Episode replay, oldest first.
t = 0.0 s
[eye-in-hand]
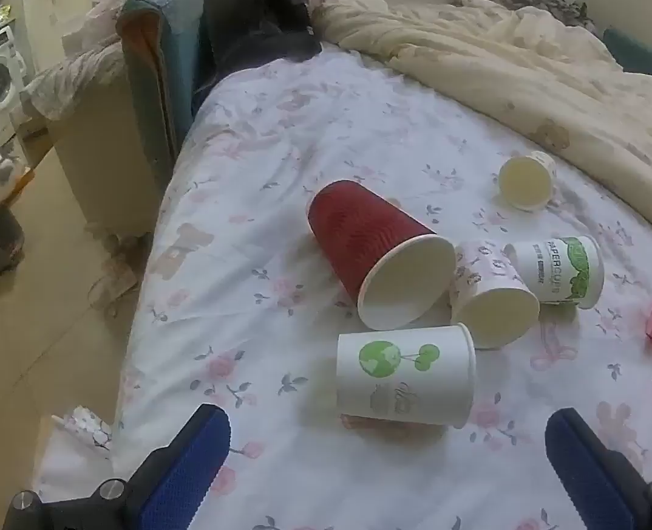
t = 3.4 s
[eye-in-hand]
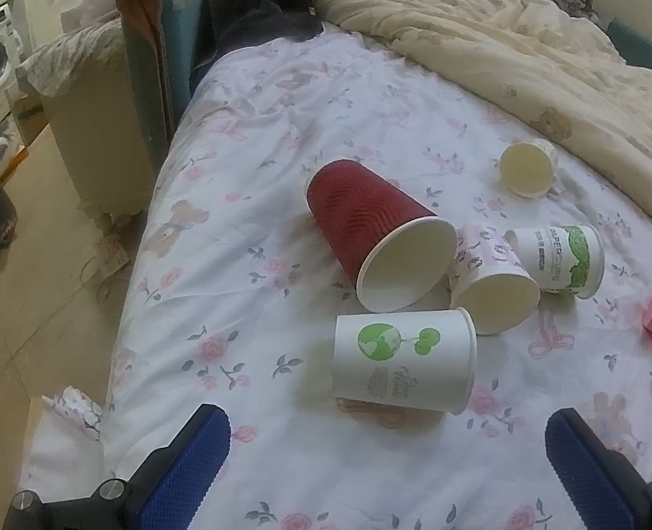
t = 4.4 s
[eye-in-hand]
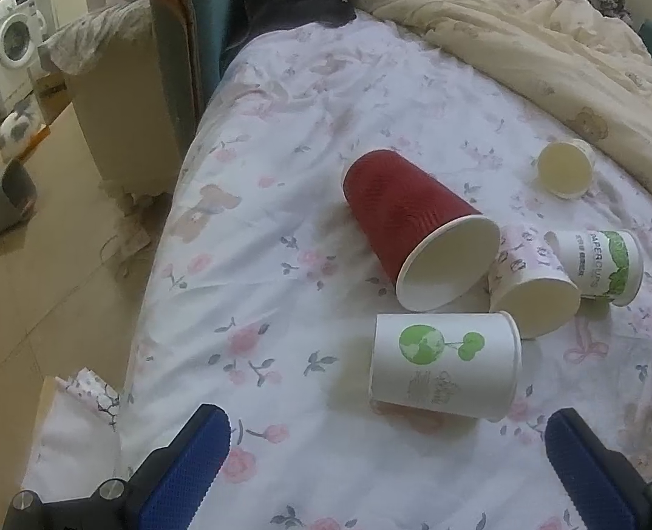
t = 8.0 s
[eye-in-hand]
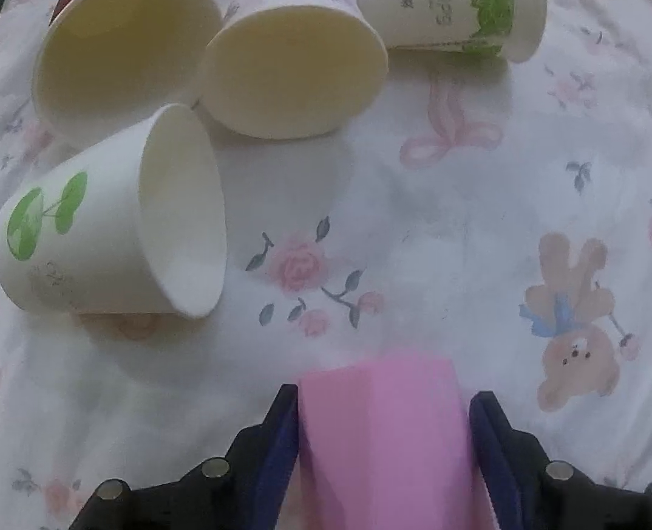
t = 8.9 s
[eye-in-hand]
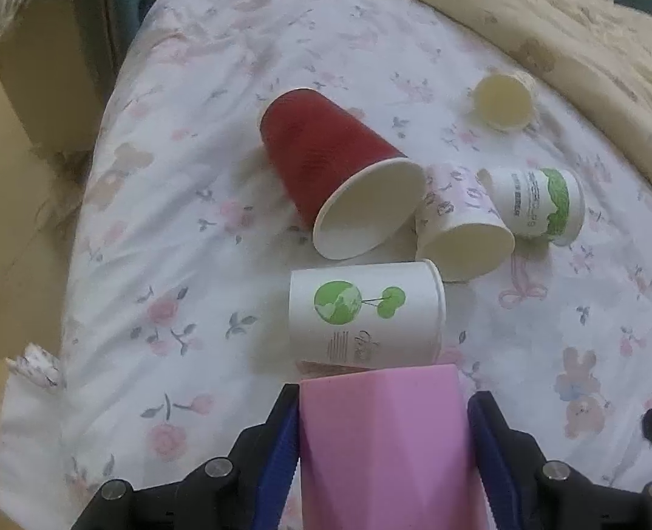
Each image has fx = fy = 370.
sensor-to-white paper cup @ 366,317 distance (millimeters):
190
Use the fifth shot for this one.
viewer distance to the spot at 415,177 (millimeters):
233
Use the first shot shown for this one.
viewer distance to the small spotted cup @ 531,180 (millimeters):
394
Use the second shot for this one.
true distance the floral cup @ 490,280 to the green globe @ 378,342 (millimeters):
97
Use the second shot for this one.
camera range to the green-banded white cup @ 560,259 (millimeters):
270
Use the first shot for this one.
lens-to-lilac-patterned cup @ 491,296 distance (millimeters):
245
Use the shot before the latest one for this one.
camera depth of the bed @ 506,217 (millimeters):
150
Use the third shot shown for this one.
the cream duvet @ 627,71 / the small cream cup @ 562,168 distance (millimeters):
618
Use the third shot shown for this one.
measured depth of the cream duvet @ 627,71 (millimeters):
596
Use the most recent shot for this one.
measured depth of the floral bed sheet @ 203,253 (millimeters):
252
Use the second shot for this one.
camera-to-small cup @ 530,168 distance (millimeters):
389
